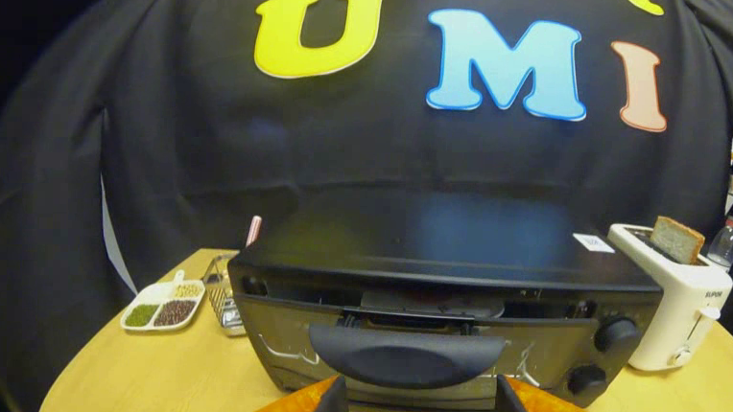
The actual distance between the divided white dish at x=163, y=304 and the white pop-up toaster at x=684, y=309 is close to 28.1 inches.
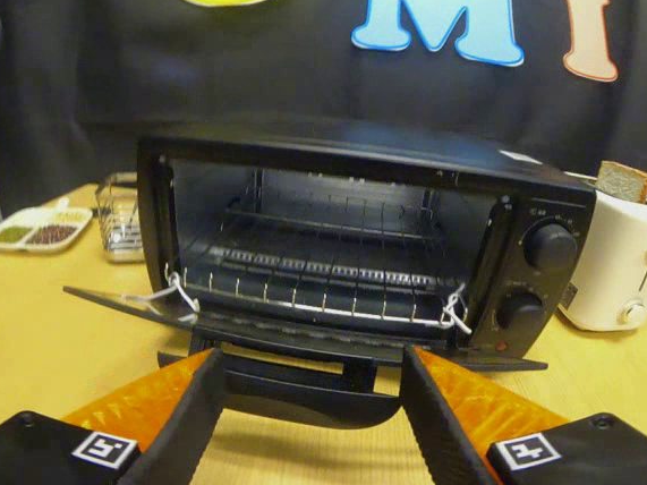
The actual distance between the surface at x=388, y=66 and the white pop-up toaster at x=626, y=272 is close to 21.9 inches.
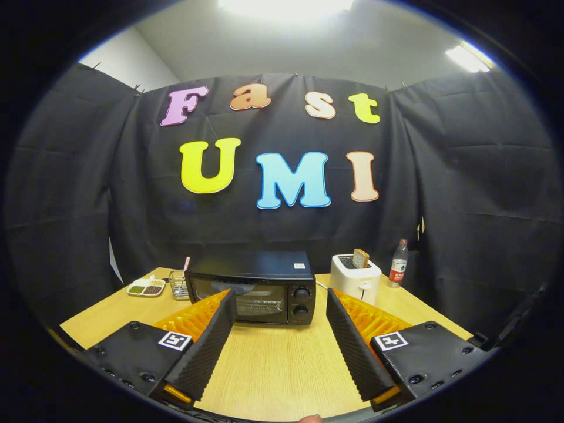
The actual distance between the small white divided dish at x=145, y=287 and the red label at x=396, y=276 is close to 36.2 inches.
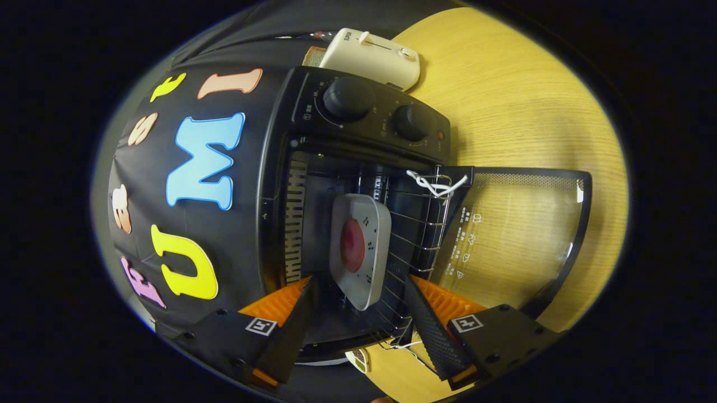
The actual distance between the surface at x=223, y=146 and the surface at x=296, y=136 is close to 21.6 inches.
